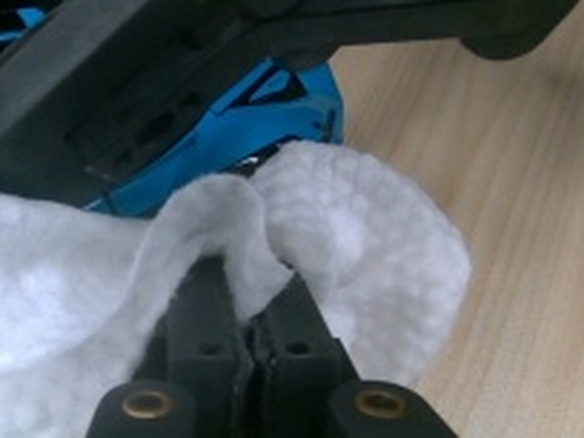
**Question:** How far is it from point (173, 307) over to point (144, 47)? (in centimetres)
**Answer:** 2.9 centimetres

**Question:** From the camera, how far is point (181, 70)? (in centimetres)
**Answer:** 6.7 centimetres

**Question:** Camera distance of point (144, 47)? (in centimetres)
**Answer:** 6.5 centimetres

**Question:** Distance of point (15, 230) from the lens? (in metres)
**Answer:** 0.064 metres

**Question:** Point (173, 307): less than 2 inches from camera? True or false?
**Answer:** false

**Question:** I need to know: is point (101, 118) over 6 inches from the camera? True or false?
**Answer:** false

